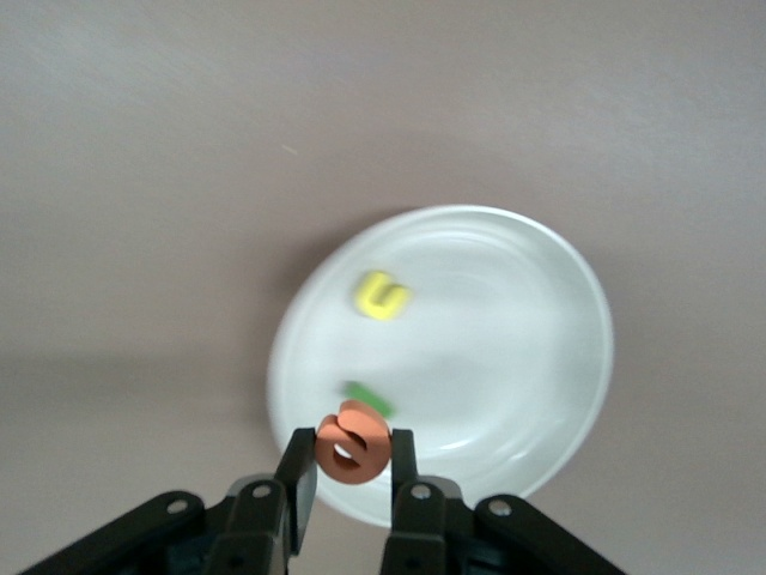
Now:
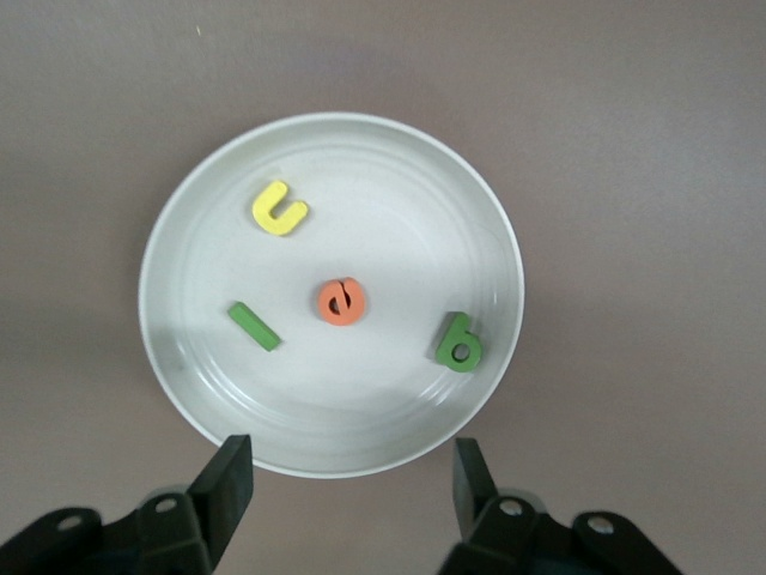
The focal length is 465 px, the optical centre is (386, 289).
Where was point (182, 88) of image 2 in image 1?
[281, 202]
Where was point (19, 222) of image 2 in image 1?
[148, 347]
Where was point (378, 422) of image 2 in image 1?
[489, 468]
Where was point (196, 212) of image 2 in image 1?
[312, 315]
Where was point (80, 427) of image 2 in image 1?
hidden
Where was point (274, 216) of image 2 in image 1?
[378, 303]
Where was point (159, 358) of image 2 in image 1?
hidden
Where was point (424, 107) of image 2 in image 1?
[499, 179]
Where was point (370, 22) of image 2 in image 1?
[443, 112]
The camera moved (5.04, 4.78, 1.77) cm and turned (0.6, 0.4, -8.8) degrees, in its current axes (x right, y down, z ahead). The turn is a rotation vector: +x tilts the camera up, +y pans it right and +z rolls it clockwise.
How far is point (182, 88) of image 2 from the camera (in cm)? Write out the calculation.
In image 1: (281, 202)
Lens distortion: small
With the camera's turn undone = (281, 202) rotated by (-0.6, -0.4, 8.8) degrees = (292, 192)
Disparity in x = 292 - 182 = 110 px
Pixels from centre = 292 - 386 = -94 px
Depth = (focal length * move right - pixels from centre * move ahead) / disparity = (465 * 5.04 - (-94) * 1.77) / 110 = (2343.6 - (-166.38)) / 110 = 2509.98 / 110 = 22.8 cm
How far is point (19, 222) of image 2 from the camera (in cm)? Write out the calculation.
In image 1: (148, 347)
Lens distortion: small
With the camera's turn undone = (148, 347) rotated by (-0.6, -0.4, 8.8) degrees = (137, 315)
Disparity in x = 137 - 19 = 118 px
Pixels from centre = 137 - 386 = -249 px
Depth = (focal length * move right - pixels from centre * move ahead) / disparity = (465 * 5.04 - (-249) * 1.77) / 118 = (2343.6 - (-440.73)) / 118 = 2784.33 / 118 = 23.6 cm
